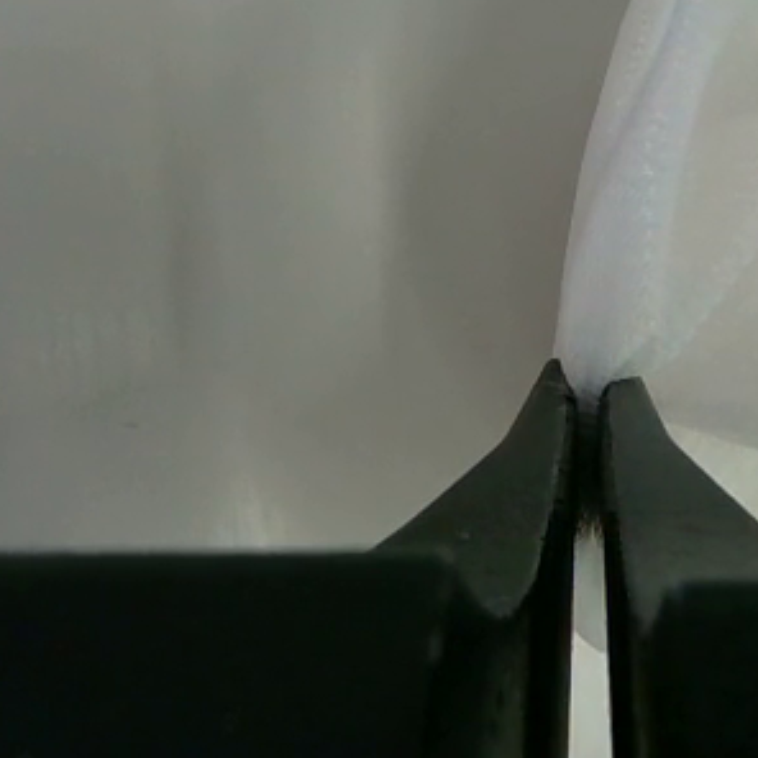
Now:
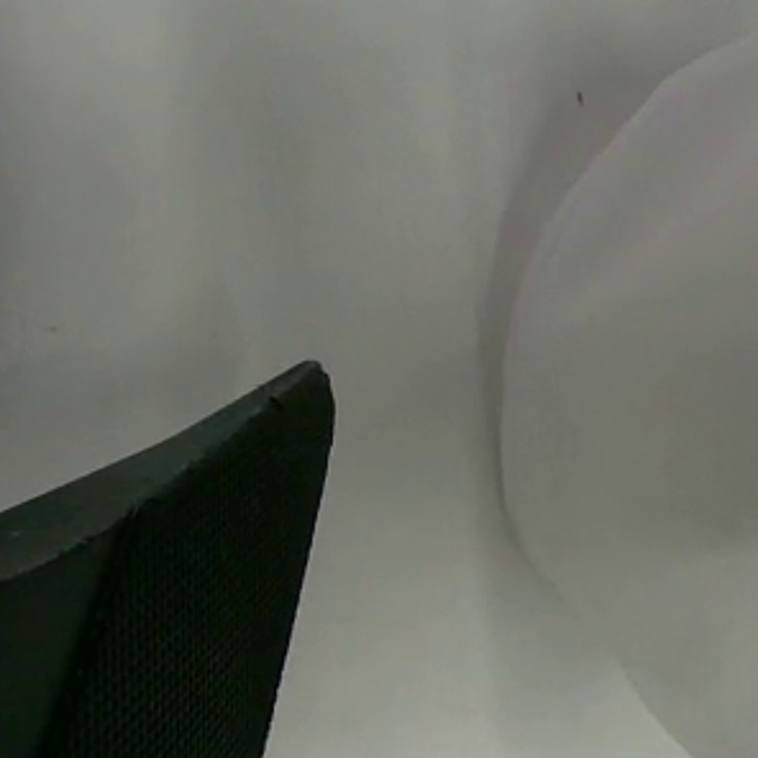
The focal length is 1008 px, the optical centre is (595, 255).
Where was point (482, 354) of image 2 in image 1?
hidden
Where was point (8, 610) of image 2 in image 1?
on the gripper
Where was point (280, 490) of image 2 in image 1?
on the gripper
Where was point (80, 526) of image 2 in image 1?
on the gripper
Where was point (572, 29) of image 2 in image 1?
hidden
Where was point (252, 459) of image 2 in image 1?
on the gripper
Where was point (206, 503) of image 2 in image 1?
on the gripper
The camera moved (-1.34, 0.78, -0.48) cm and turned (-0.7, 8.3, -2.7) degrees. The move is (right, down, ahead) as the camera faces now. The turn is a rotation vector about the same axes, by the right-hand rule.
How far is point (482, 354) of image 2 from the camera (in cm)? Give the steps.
Same point in image 1: hidden, so can't triangulate
Depth by eye ~ 23.1 cm
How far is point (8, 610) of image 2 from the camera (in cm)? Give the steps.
Same point in image 1: it moves with the camera, so can't triangulate
Depth by eye ~ 7.0 cm
